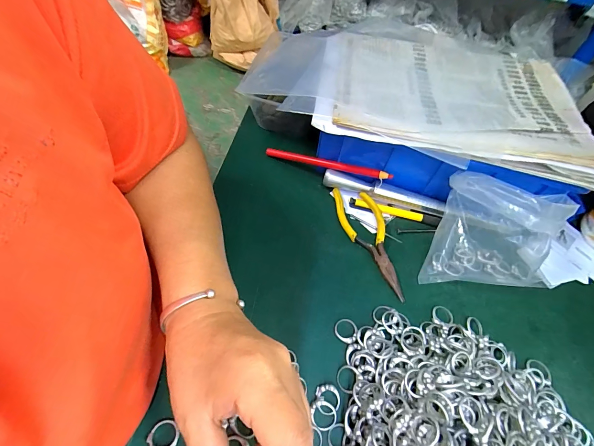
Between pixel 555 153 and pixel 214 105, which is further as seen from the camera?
pixel 214 105

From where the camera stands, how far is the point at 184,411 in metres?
0.165

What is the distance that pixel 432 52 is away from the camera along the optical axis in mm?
388

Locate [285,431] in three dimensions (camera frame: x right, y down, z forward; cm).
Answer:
(-0.6, 9.6, 14.0)

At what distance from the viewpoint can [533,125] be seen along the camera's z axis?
12.17 inches

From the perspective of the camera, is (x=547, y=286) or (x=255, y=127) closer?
(x=547, y=286)

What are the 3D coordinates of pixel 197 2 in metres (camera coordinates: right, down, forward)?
(-0.657, -1.450, 1.990)

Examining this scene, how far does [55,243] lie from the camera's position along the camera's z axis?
0.150 m

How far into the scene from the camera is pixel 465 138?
0.301 meters

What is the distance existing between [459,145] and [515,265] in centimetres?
15.3

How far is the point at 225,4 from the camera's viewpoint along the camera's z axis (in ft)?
5.454

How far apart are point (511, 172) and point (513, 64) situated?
6.92 inches

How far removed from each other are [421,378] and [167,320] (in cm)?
19.3

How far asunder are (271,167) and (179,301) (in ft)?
0.778

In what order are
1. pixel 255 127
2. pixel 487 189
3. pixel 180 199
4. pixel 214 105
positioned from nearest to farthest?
pixel 180 199, pixel 487 189, pixel 255 127, pixel 214 105

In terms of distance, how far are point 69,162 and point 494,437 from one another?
12.11 inches

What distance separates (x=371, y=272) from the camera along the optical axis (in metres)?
0.326

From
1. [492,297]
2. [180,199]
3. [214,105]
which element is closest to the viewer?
[180,199]

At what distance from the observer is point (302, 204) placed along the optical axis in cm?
36.7

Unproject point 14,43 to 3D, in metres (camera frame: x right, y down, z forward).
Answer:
(-0.118, -0.075, 0.127)

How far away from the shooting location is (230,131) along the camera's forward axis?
1504 millimetres

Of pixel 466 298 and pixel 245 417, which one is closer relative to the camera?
pixel 245 417
